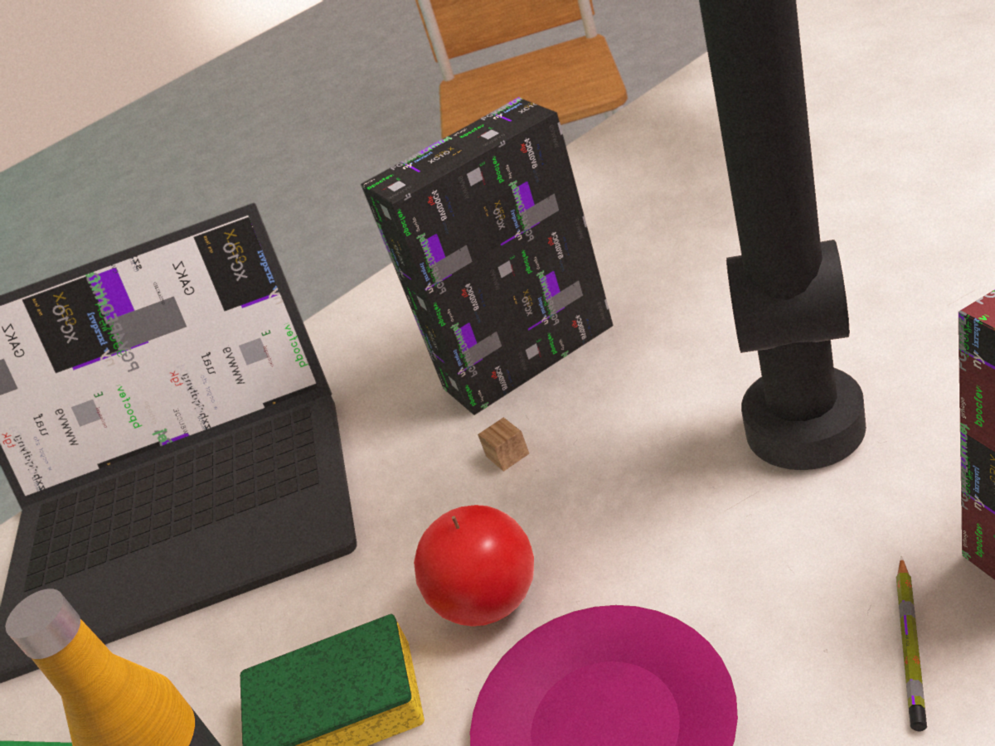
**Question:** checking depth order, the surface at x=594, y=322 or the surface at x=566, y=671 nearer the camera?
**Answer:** The surface at x=566, y=671.

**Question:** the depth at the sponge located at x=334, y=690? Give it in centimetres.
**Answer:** 68.9 cm.

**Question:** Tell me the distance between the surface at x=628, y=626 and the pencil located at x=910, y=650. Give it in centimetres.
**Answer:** 17.1 cm.

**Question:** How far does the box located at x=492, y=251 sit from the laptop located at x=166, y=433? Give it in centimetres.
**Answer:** 36.1 cm.

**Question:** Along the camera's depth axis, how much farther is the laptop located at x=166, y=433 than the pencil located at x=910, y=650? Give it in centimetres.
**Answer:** 35.5 cm.

